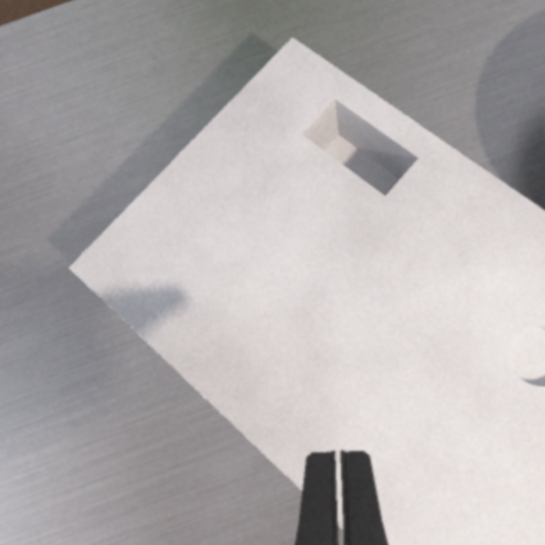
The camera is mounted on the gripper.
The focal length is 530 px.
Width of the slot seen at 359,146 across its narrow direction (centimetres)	2 centimetres
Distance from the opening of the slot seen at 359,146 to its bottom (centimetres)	3 centimetres
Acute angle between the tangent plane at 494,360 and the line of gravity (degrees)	90°
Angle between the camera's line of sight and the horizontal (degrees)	72°
